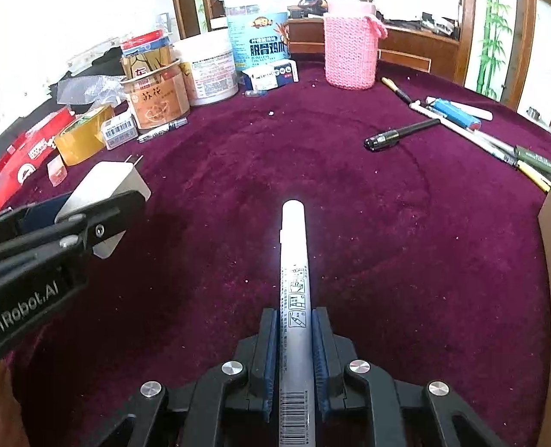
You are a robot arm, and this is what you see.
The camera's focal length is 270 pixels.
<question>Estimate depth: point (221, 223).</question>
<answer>17.8 centimetres</answer>
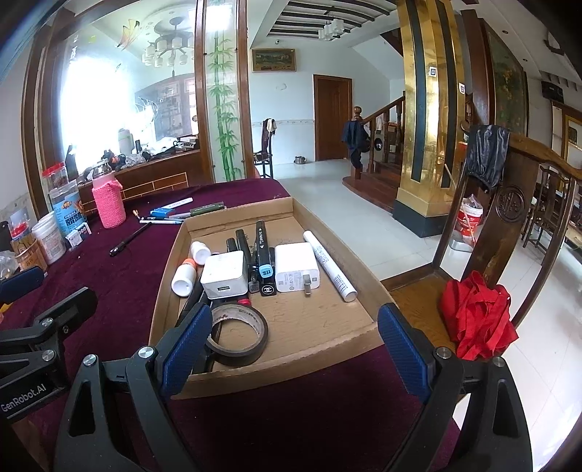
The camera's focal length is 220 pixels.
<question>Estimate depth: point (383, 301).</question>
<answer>18.0 centimetres</answer>
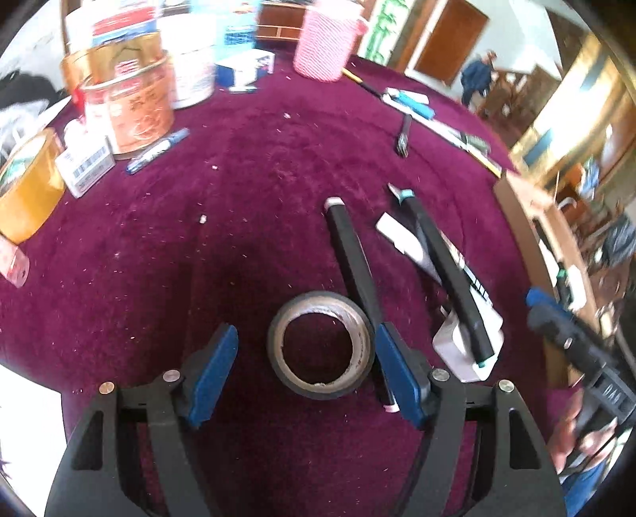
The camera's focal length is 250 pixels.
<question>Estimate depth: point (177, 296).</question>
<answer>13.1 centimetres</answer>
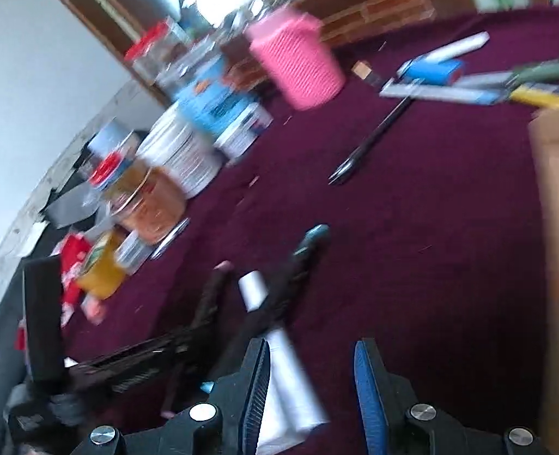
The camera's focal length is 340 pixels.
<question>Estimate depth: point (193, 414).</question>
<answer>7.5 centimetres</answer>
